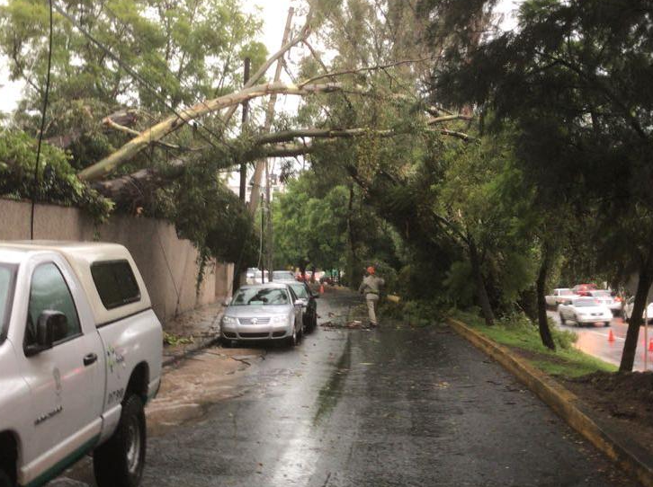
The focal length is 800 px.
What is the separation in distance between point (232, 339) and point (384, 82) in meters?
6.91

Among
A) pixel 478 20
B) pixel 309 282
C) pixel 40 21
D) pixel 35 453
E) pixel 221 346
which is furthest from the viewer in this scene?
pixel 309 282

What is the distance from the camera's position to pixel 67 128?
1797cm

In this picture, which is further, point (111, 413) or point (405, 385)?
point (405, 385)

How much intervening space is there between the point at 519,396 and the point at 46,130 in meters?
12.4

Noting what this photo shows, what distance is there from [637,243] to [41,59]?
853 inches

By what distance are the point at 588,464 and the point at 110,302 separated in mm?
4458

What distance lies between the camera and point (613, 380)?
10.6 m

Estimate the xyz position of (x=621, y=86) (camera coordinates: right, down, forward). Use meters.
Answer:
(3.12, -1.65, 8.44)

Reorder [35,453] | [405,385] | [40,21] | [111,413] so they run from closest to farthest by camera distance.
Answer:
[35,453]
[111,413]
[405,385]
[40,21]

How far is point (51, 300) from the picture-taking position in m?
5.11

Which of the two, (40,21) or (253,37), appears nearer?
(40,21)

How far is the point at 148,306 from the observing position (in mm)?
7156

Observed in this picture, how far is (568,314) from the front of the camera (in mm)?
40200

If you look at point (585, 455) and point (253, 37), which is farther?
point (253, 37)

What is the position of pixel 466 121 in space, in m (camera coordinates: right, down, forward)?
(3.47, -3.02, 19.89)

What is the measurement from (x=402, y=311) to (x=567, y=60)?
18712mm

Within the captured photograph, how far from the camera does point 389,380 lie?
13.0 meters

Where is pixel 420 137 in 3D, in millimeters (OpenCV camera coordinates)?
(2297, -2604, 19607)

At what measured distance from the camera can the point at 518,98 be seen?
29.7 ft

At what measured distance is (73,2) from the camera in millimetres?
29269

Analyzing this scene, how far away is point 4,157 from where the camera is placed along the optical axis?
12.5m

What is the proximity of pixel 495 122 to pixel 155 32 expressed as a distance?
22381 mm
